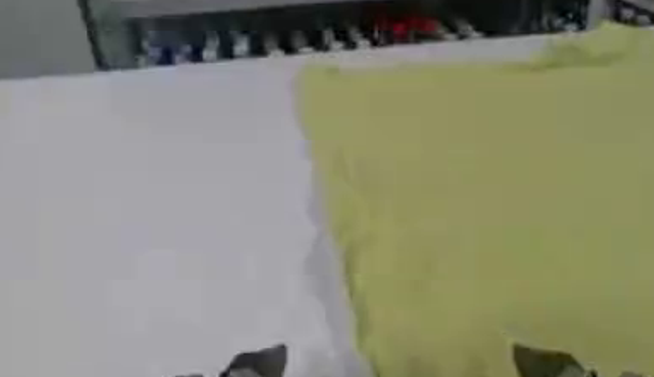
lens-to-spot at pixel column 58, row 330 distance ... 0.283 m.
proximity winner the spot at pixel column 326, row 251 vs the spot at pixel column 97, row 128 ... The spot at pixel column 326, row 251.
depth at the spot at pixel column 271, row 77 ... 0.579 m.
